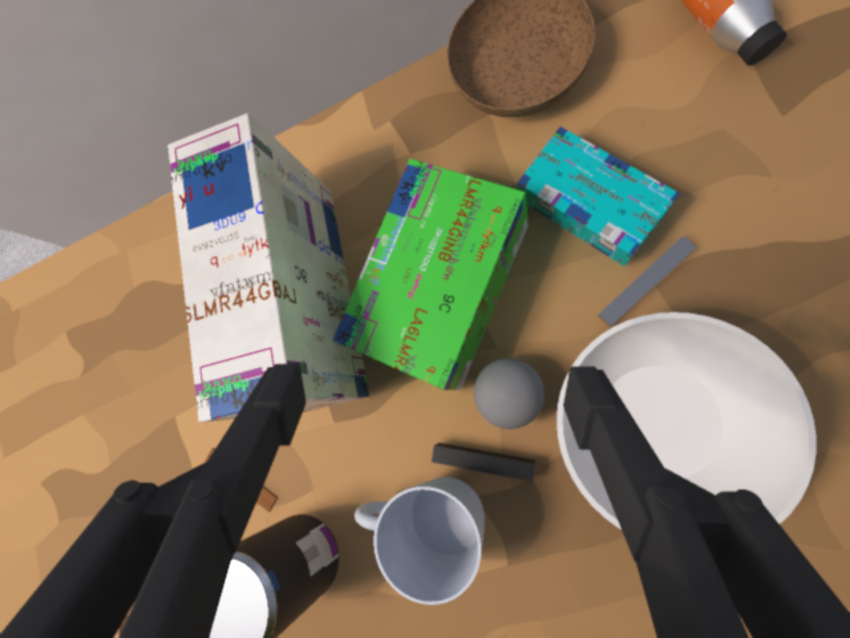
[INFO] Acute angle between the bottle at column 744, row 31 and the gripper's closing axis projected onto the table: 63°
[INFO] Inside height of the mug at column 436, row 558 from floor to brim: 74 millimeters
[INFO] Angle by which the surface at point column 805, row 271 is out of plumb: 90°
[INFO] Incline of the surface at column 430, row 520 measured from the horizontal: 0°
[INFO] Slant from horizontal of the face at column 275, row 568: 90°
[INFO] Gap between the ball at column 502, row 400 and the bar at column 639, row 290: 73 millimeters
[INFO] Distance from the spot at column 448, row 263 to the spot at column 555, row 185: 117 millimeters
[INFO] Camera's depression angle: 73°
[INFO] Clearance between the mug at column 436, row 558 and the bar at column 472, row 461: 11 millimeters
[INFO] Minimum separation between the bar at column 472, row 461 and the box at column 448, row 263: 49 millimeters
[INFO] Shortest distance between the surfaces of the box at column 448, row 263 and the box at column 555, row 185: 14 millimeters
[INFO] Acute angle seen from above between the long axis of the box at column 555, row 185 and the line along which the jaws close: 38°
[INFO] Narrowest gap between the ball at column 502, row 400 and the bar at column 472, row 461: 25 millimeters
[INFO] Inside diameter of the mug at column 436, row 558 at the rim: 75 millimeters
